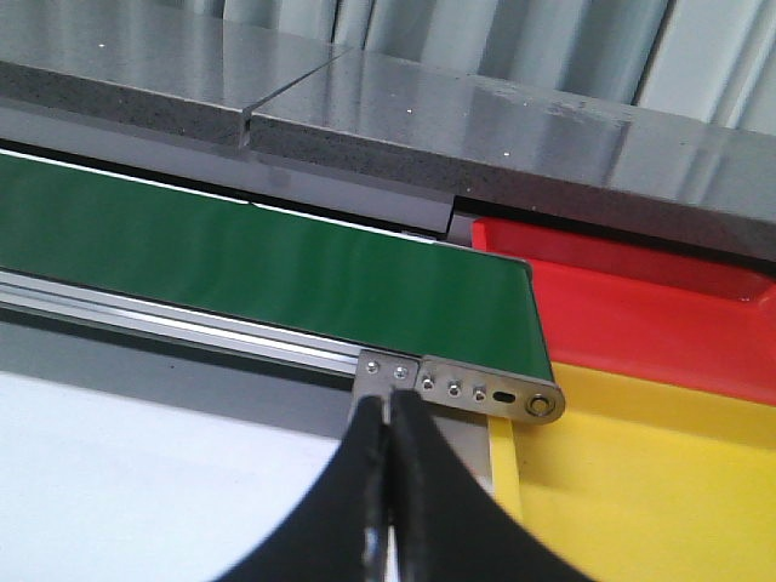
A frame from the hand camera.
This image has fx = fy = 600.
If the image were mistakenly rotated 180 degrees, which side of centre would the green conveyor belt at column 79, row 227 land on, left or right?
right

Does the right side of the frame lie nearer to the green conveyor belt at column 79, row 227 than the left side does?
no

